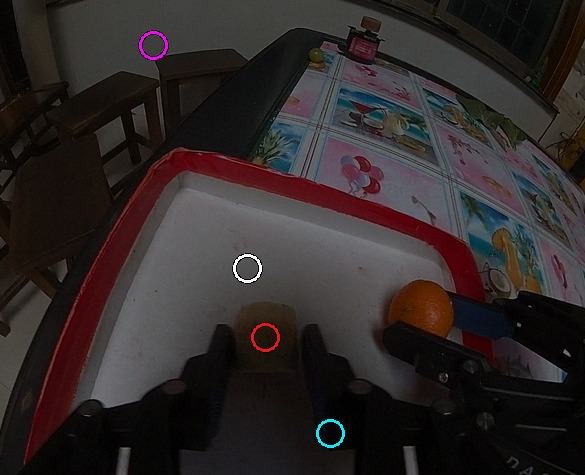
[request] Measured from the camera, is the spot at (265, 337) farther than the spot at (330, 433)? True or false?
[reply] True.
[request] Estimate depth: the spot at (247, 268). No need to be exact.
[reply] 0.15 m from the camera.
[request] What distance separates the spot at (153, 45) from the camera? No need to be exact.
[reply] Approximately 1.08 m.
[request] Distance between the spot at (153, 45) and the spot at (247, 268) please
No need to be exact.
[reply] Around 1.52 m.
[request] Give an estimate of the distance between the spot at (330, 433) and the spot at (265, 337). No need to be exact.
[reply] About 0.05 m apart.
